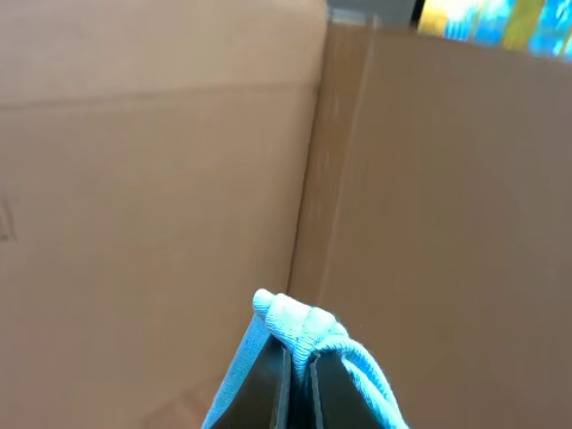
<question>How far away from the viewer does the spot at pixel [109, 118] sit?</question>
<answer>18.2 inches.</answer>
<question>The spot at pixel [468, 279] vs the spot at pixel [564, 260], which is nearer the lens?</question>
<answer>The spot at pixel [564, 260].</answer>
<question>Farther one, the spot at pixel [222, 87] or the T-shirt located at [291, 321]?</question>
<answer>The spot at pixel [222, 87].</answer>
